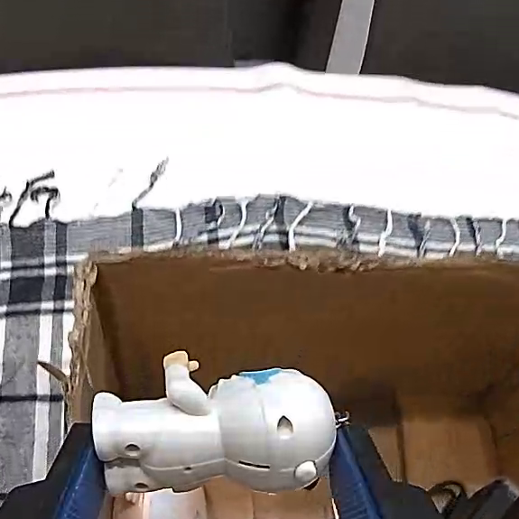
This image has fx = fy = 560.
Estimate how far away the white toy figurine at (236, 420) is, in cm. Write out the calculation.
True span ≈ 4.9 cm
Edges: (92, 423), (335, 419)
Span in pixels = √((335 − 92)² + (423 − 419)²) = 243 px
Depth = focal length × true span ÷ span in pixels = 560 × 4.9 ÷ 243 = 11.3 cm
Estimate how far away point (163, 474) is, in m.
0.11
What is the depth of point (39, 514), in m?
0.09
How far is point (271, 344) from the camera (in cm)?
24.9
